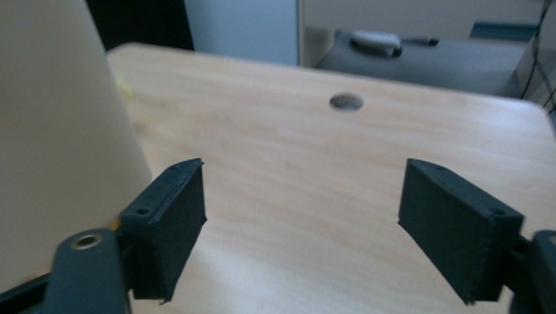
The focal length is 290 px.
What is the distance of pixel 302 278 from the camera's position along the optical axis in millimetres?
227

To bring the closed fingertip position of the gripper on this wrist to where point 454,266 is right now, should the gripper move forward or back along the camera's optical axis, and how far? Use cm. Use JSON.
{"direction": "back", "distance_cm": 3.8}

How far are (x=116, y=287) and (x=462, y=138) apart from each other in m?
0.39

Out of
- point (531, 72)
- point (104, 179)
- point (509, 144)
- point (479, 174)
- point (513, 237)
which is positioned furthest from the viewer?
point (531, 72)

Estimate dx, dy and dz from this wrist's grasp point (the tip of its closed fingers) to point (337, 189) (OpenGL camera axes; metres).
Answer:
(0.054, -0.025, -0.183)

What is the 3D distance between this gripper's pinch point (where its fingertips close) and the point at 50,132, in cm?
12.8

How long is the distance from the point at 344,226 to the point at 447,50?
2030 mm

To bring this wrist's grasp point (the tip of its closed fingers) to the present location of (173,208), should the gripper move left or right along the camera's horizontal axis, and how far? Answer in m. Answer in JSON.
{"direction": "left", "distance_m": 0.035}

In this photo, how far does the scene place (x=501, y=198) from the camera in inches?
10.71

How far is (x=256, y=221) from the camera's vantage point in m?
0.27

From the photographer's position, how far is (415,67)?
169.0 cm

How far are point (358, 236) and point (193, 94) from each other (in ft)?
1.13

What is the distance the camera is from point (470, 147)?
1.080ft

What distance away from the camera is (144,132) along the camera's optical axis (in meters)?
0.39

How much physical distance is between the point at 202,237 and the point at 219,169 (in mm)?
90

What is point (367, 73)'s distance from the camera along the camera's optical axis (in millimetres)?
1685

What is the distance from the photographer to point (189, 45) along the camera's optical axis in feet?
5.20

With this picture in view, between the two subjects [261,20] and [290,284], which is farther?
[261,20]

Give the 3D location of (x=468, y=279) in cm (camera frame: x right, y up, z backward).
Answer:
(4.8, -3.0, -7.0)

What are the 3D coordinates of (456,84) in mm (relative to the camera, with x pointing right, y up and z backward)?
(972, 396, -1523)

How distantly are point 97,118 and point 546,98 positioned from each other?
158.5cm

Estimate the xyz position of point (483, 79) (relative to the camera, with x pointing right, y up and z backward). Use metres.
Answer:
(1.133, 0.431, -1.547)

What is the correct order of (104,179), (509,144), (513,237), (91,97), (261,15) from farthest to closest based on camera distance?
1. (261,15)
2. (509,144)
3. (104,179)
4. (91,97)
5. (513,237)

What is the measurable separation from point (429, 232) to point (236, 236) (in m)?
0.20

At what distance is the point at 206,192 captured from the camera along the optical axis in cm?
30.3

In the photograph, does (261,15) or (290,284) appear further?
(261,15)

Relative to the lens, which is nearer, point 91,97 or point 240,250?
point 91,97
